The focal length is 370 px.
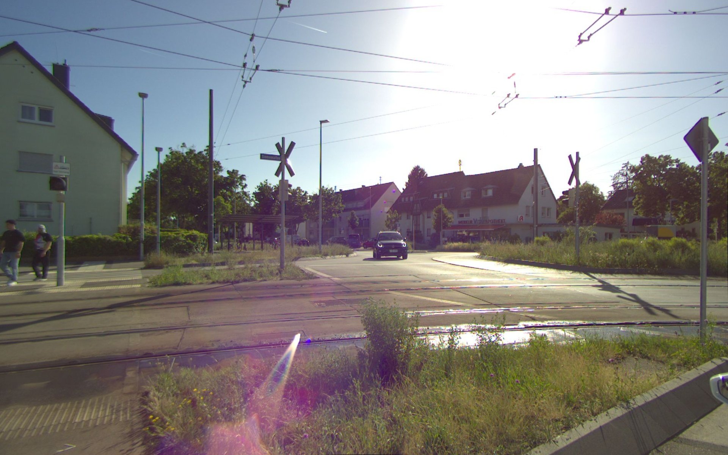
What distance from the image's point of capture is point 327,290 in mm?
9312

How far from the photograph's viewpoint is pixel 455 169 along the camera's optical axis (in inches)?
2459

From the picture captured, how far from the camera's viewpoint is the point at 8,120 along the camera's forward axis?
70.3ft

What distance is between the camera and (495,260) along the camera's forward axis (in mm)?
16737

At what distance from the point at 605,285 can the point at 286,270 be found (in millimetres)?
9521

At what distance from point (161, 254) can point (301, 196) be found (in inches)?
2333

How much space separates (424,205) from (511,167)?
46.6ft

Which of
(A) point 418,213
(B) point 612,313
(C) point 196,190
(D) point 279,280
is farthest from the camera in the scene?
(A) point 418,213

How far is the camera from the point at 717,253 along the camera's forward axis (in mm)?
15569

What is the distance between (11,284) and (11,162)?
654 inches

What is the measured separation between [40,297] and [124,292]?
159 centimetres

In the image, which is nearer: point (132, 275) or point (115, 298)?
point (115, 298)

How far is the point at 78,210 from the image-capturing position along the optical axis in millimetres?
23301

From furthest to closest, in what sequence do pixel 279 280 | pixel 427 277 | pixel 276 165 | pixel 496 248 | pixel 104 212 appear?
1. pixel 104 212
2. pixel 496 248
3. pixel 276 165
4. pixel 427 277
5. pixel 279 280

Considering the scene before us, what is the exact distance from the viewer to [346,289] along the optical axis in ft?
30.6

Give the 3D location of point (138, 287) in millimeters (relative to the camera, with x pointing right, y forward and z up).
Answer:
(-5874, 9609, -1431)

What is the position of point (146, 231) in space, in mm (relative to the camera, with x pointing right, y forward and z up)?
(-12481, 21123, -85)

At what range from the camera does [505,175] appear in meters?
52.5

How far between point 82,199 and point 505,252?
25.2 meters

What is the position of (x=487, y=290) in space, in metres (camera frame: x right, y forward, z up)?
(3.04, 9.38, -1.46)

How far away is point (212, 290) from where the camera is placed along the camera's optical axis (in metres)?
9.08

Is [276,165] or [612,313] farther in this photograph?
[276,165]
